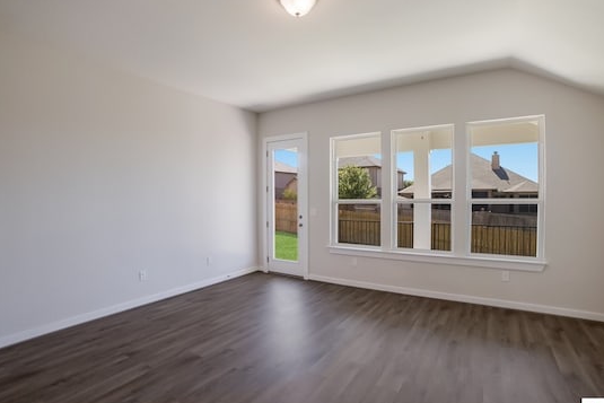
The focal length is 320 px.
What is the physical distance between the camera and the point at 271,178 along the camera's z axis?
582 cm

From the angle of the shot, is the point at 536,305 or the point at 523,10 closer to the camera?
the point at 523,10

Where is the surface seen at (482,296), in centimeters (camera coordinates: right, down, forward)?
(228, 119, 389)

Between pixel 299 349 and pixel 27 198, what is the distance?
119 inches

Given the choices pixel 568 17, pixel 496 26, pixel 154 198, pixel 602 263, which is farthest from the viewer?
pixel 154 198

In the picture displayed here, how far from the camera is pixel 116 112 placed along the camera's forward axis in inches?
155

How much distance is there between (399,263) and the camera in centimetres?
449

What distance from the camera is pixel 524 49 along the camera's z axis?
304cm

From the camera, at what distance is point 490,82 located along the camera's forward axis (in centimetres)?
377

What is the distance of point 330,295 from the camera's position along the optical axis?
177 inches

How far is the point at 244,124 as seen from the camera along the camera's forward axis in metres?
5.67

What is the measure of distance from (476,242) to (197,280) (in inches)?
158

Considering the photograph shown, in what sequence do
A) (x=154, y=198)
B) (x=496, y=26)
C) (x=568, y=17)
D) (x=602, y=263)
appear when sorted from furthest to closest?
1. (x=154, y=198)
2. (x=602, y=263)
3. (x=496, y=26)
4. (x=568, y=17)

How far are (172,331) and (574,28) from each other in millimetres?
4602

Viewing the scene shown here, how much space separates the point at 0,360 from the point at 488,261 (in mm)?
4994

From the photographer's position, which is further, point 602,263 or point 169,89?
point 169,89

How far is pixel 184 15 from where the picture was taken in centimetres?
271

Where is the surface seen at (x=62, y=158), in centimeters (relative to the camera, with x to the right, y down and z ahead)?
(-253, -46, 351)

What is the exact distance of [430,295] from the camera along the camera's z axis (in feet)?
13.9

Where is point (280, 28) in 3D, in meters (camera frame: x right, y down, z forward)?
(-0.19, -1.59, 2.88)

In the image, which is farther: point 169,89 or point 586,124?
point 169,89

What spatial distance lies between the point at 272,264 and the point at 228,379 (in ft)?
11.0

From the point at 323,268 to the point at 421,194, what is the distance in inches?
77.3
